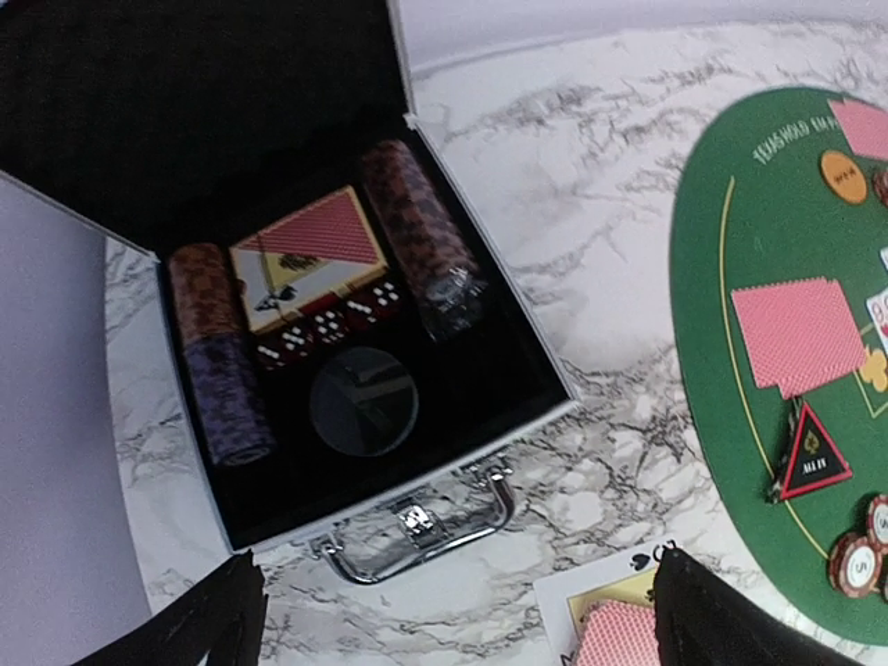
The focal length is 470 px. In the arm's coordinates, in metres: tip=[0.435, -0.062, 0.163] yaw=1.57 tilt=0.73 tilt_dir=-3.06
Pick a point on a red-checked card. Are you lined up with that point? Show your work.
Red-checked card: pixel (618, 637)
Going straight down, the gripper lands at: (480, 525)
Gap right in the image ≈ 0.076 m
Gap up in the image ≈ -0.072 m
Image right, in the arm's axes = (cos(yaw), sin(yaw)) = (cos(1.57), sin(1.57)) = (0.001, 1.000)
Image up, in the arm's axes = (-sin(yaw), cos(yaw)) = (-1.000, 0.001)
Move = gap right × image right + gap up × image up = 0.076 × (0.001, 1.000) + (-0.072) × (-1.000, 0.001) = (0.072, 0.076) m
Target = tip + move = (0.435, -0.062) + (0.072, 0.076) = (0.507, 0.014) m
Distance to move = √(0.072² + 0.076²) = 0.105 m
Lined up (within 0.02 m)? 0.105 ≥ 0.02, so no
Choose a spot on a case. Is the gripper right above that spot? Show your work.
Case: pixel (176, 124)
Going straight down, the gripper lands at: (480, 525)
Gap right in the image ≈ -0.144 m
Gap up in the image ≈ 0.190 m
Image right, in the arm's axes = (cos(yaw), sin(yaw)) = (cos(1.57), sin(1.57)) = (0.001, 1.000)
Image up, in the arm's axes = (-sin(yaw), cos(yaw)) = (-1.000, 0.001)
Move = gap right × image right + gap up × image up = -0.144 × (0.001, 1.000) + 0.190 × (-1.000, 0.001) = (-0.190, -0.144) m
Target = tip + move = (0.435, -0.062) + (-0.190, -0.144) = (0.245, -0.206) m
Distance to move = √((-0.190)² + (-0.144)²) = 0.238 m
Lined up (within 0.02 m)? 0.238 ≥ 0.02, so no
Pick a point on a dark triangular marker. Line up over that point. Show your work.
Dark triangular marker: pixel (815, 465)
Going straight down, the gripper lands at: (480, 525)
Gap right in the image ≈ 0.205 m
Gap up in the image ≈ 0.013 m
Image right, in the arm's axes = (cos(yaw), sin(yaw)) = (cos(1.57), sin(1.57)) = (0.001, 1.000)
Image up, in the arm's axes = (-sin(yaw), cos(yaw)) = (-1.000, 0.001)
Move = gap right × image right + gap up × image up = 0.205 × (0.001, 1.000) + 0.013 × (-1.000, 0.001) = (-0.013, 0.205) m
Target = tip + move = (0.435, -0.062) + (-0.013, 0.205) = (0.422, 0.143) m
Distance to move = √((-0.013)² + 0.205²) = 0.205 m
Lined up to begin with (within 0.02 m)? 0.205 ≥ 0.02, so no
